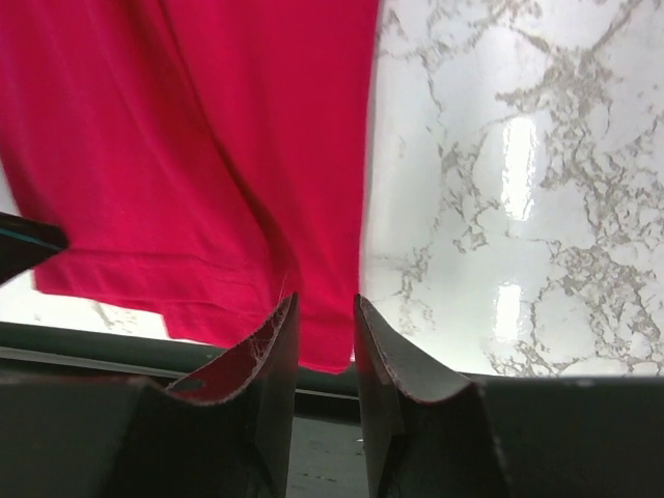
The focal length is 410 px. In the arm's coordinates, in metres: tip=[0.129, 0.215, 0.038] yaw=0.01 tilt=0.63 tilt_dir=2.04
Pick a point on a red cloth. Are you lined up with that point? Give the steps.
Red cloth: pixel (188, 134)
Where the gripper would land if it went straight down: (344, 279)
Error right in the image: about -0.069 m
Error up in the image: about 0.060 m
Image right, in the arm's axes = (cos(yaw), sin(yaw)) = (cos(0.01), sin(0.01)) = (1.000, 0.010)
Image up, in the arm's axes = (-sin(yaw), cos(yaw)) = (-0.010, 1.000)
Move = error right * image right + error up * image up = -0.069 * (1.000, 0.010) + 0.060 * (-0.010, 1.000) = (-0.070, 0.059) m
Target = tip + move = (0.129, 0.215) + (-0.070, 0.059) = (0.059, 0.274) m
Distance to move = sqrt((-0.070)^2 + 0.059^2) = 0.092 m
Lined up (within 0.02 m)? 0.092 >= 0.02, so no
